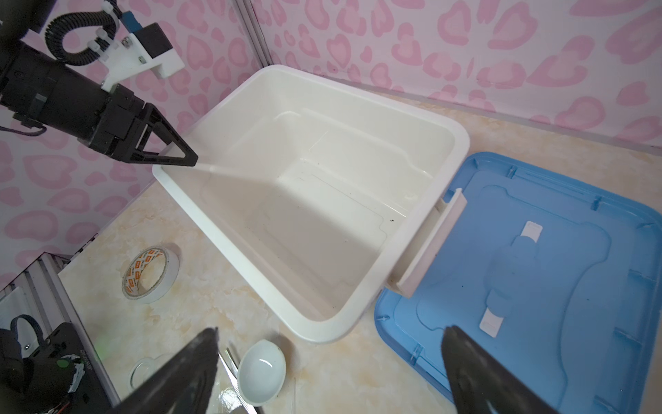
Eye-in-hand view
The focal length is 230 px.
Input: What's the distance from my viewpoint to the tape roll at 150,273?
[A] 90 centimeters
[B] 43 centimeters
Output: B
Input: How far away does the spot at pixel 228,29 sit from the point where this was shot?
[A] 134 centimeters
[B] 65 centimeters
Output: B
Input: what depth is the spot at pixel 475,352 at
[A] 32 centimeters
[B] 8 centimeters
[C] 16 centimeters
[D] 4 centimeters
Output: B
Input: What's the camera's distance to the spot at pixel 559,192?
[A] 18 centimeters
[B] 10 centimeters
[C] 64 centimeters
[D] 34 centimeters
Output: D
